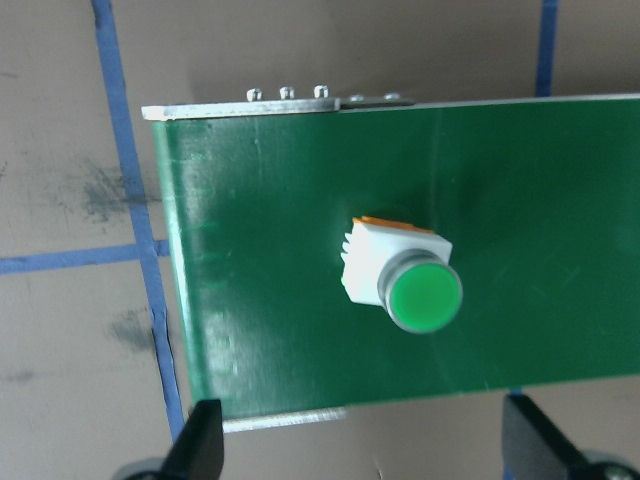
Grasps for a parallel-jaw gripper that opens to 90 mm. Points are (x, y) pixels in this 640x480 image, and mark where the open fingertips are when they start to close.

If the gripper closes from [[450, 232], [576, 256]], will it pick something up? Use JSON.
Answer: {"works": false, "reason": "finger_hits_object"}

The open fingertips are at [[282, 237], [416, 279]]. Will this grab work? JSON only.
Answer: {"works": false, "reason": "finger_hits_object"}

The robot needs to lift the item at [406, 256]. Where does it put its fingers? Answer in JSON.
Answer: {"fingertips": [[325, 257], [460, 271]]}

